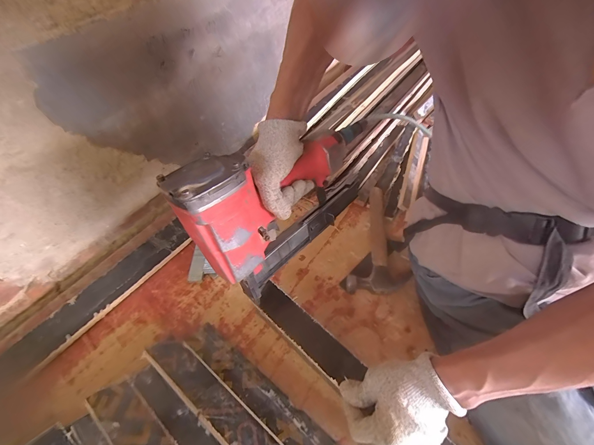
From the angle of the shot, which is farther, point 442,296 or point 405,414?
point 442,296

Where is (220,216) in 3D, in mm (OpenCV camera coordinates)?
(-78, -6, 276)

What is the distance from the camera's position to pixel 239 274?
33.6cm

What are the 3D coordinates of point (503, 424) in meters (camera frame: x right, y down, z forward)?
(0.262, 0.257, 0.343)

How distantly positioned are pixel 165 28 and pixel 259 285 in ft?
1.616

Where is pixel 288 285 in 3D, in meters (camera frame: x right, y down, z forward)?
(-0.017, 0.122, 0.525)

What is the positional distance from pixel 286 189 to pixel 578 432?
0.439 m

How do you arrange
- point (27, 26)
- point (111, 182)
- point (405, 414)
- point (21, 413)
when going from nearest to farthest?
point (405, 414) → point (27, 26) → point (21, 413) → point (111, 182)

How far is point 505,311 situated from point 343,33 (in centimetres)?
43.2

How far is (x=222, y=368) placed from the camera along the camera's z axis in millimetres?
407

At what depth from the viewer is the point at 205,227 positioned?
0.270 meters

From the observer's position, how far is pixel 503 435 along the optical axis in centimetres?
33.9

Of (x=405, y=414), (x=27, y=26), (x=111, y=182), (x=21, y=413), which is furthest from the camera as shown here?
(x=111, y=182)

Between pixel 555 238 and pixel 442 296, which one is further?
pixel 442 296

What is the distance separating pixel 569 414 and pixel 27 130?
0.801 m

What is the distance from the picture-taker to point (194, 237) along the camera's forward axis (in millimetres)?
295

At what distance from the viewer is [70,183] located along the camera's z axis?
0.473 m

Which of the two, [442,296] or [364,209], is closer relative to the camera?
[442,296]

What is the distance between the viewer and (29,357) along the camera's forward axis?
1.439 feet

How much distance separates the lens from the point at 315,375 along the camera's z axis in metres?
0.430

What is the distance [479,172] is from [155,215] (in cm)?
65.0

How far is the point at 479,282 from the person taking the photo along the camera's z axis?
0.367m

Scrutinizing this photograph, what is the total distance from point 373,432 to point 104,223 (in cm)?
59.6
